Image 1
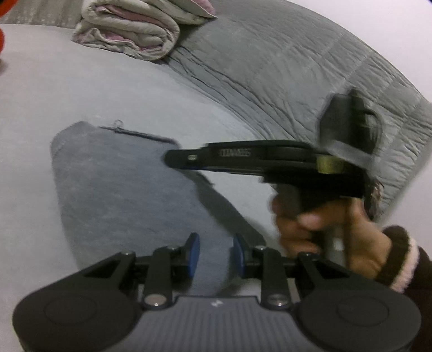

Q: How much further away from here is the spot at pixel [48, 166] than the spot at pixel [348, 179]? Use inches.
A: 1
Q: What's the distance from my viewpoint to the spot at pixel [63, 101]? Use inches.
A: 11
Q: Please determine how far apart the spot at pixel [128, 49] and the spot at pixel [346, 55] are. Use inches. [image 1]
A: 37
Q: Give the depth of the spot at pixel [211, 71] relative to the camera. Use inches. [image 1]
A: 34
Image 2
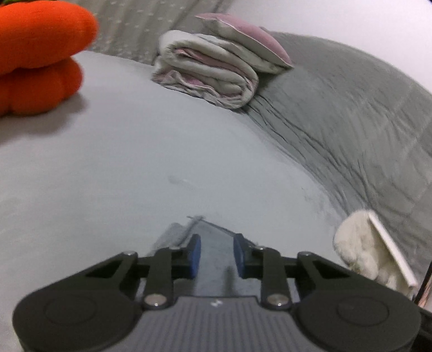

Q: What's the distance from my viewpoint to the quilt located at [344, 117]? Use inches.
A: 28
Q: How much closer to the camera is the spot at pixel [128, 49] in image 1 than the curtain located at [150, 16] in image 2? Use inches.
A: 35
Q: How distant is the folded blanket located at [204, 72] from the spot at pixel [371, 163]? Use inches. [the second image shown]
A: 31
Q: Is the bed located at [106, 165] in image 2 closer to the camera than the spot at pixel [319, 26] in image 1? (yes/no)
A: Yes
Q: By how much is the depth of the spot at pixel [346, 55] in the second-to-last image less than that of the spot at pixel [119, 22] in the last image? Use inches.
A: 34
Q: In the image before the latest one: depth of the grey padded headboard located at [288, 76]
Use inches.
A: 28
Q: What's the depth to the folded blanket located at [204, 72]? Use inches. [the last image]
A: 35
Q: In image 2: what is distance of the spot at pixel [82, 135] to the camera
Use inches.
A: 12
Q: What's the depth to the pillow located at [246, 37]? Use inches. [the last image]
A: 33
